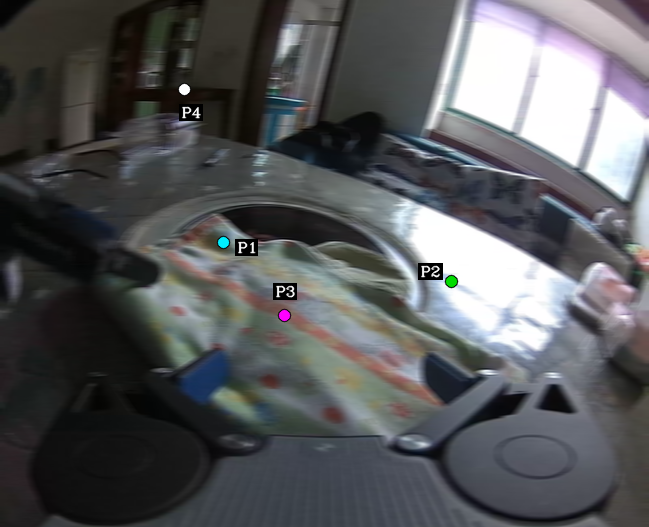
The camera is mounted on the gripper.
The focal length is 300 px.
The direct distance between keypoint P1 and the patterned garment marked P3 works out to 116 mm.
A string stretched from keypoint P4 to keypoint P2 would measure 2718 mm.
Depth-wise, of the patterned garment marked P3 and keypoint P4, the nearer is the patterned garment marked P3.
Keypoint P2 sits 319 mm from the camera.
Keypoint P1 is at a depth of 262 mm.
